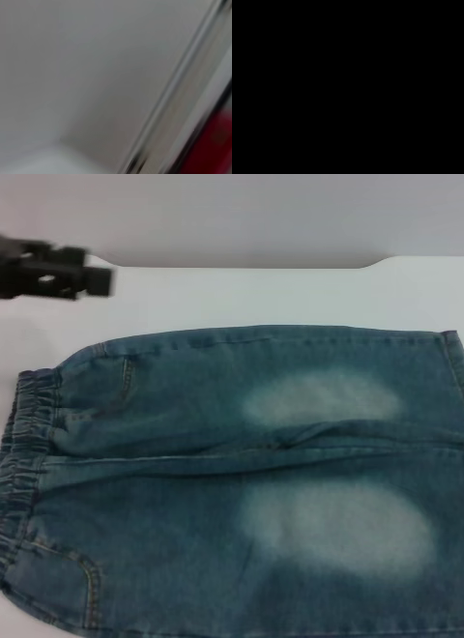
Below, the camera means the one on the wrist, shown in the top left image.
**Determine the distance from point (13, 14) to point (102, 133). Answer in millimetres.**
526 millimetres

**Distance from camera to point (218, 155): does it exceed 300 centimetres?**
no

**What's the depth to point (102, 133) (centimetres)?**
104.3 centimetres

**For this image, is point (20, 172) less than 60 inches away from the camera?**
yes

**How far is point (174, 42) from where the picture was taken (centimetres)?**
114.1 centimetres

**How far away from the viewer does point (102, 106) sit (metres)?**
0.956 metres

